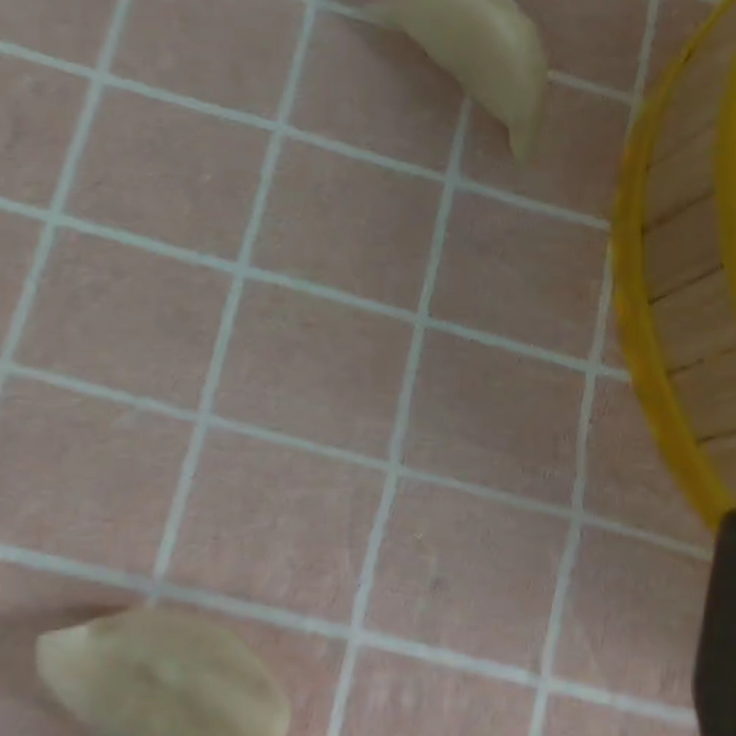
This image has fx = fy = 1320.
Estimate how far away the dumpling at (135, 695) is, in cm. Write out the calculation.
Actual size ~ 5.5 cm
Edge pixels: (53, 695), (285, 695)
Size in the image = 285 - 53 = 232 px
Depth = focal length * actual size / size in the image = 1320 * 5.5 / 232 = 31.3 cm
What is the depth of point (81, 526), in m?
0.32
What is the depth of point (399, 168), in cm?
36.8
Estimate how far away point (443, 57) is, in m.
0.38
